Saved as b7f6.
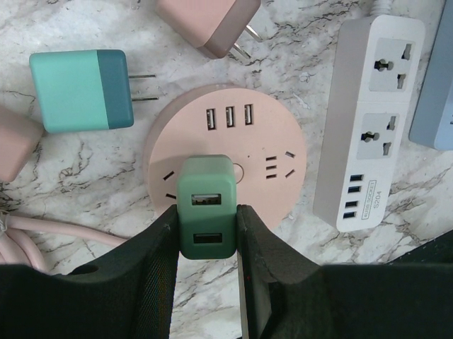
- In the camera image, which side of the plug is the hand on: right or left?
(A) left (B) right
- B
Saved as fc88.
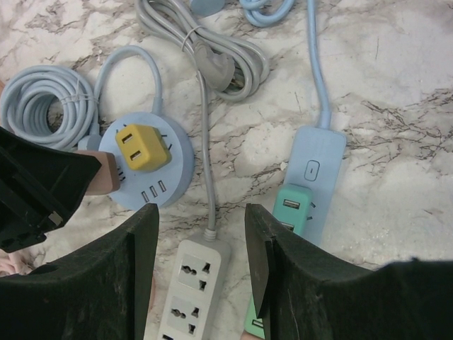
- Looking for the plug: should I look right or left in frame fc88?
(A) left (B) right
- A
